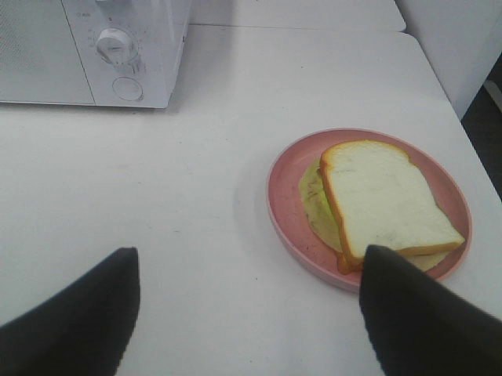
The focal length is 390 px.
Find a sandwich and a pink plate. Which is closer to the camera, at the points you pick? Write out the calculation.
Sandwich: at (384, 202), depth ~ 37.9 cm
Pink plate: at (284, 212), depth ~ 42.0 cm
Comparison: 37.9 < 42.0
Closer: sandwich
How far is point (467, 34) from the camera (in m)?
0.54
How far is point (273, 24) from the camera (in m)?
0.69
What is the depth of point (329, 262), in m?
0.38
